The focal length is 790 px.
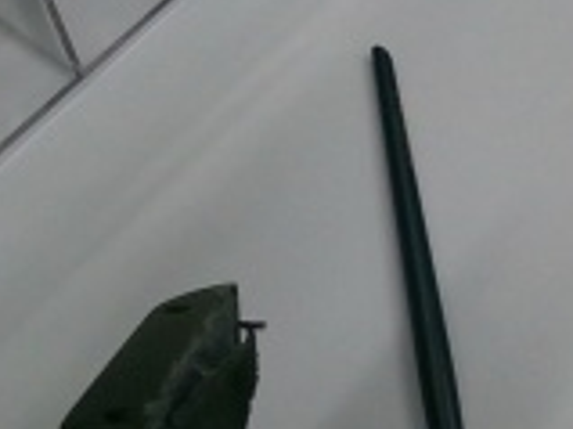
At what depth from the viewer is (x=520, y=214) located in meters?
0.19

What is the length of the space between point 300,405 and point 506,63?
11.0 centimetres

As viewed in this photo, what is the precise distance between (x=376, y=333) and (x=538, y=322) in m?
0.04

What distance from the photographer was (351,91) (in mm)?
212

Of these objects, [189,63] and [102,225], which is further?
[189,63]

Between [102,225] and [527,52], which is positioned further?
[527,52]

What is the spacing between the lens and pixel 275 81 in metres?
0.21

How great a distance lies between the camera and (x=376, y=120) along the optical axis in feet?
0.68

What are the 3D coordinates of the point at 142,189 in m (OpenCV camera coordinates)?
(-0.035, -0.006, 0.200)

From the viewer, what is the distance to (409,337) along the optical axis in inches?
7.11

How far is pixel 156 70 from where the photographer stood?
21.7 cm

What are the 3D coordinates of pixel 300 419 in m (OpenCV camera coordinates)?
(0.003, 0.046, 0.173)

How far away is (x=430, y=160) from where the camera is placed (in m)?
0.20

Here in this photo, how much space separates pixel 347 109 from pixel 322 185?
0.078 ft

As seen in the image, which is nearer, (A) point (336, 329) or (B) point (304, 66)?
(A) point (336, 329)

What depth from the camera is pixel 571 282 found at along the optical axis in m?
0.18

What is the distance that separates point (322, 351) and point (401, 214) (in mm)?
39

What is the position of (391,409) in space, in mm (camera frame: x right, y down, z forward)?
(24, 44, 173)

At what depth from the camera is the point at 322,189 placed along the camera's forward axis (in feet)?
0.65

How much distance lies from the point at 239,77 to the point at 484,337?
0.09 meters

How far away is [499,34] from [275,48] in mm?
62
